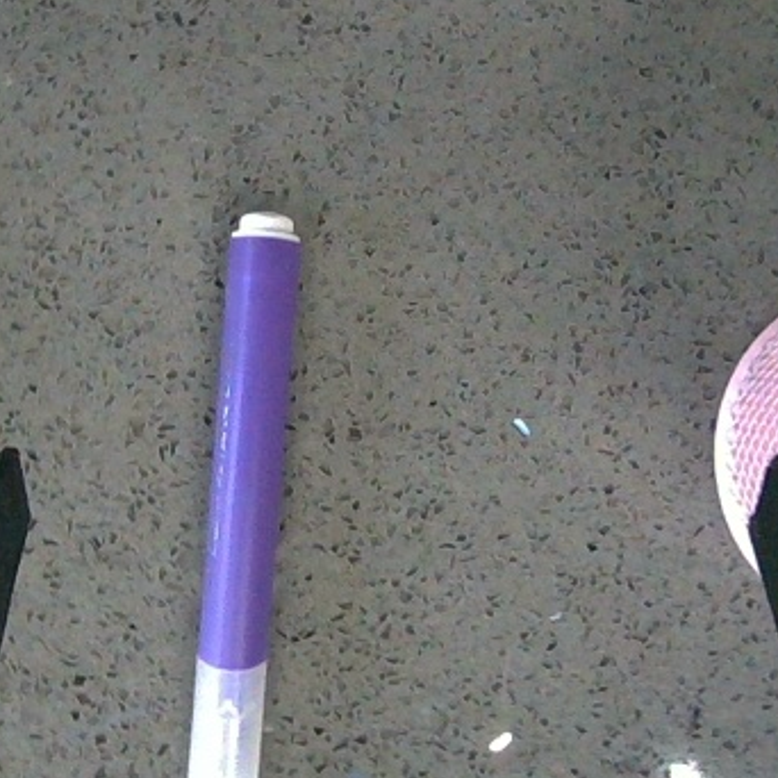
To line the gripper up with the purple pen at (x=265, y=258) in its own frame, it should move 16 mm left and 23 mm down.
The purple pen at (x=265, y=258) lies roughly 105 mm from the fingertips.
